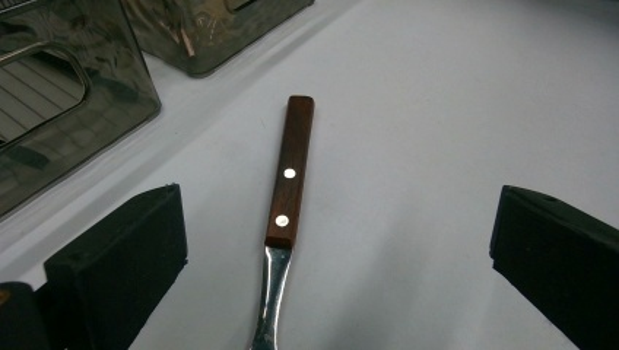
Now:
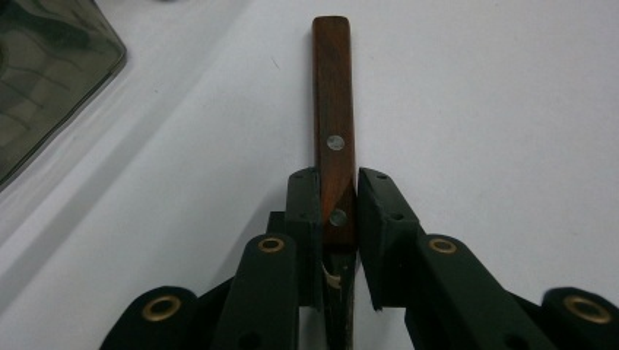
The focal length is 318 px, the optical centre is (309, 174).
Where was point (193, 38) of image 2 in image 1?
[208, 103]
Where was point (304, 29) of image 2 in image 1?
[284, 103]
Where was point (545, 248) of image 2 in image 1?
[445, 265]
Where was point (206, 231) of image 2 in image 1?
[191, 228]
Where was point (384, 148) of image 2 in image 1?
[331, 184]
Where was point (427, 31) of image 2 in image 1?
[374, 111]
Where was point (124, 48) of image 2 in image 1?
[160, 104]
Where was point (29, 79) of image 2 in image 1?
[96, 115]
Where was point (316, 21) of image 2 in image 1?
[290, 98]
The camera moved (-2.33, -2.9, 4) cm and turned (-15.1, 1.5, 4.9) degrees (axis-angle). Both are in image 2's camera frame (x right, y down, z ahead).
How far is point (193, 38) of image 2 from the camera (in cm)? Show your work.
In image 1: (208, 103)
Lens distortion: small
Corrected for the turn = (208, 103) rotated by (15.1, -1.5, -4.9) degrees = (178, 17)
Shift in y = 17 - 38 = -21 px
Pixels from centre = 17 - 174 = -157 px
Depth = (focal length · move down - pixels from centre · move ahead) / shift = (318 · (-2.9) - (-157) · 4) / (-21) = (-922.2 - (-628)) / (-21) = -294.2 / (-21) = 14.0 cm
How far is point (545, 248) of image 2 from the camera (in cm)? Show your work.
In image 1: (445, 265)
Lens distortion: small
Corrected for the turn = (445, 265) rotated by (15.1, -1.5, -4.9) degrees = (434, 168)
Shift in x = 434 - 545 = -111 px
Pixels from centre = 434 - 309 = 125 px
Depth = (focal length · move right - pixels from centre · move ahead) / shift = (318 · (-2.33) - 125 · 4) / (-111) = (-740.94 - 500) / (-111) = -1240.94 / (-111) = 11.2 cm
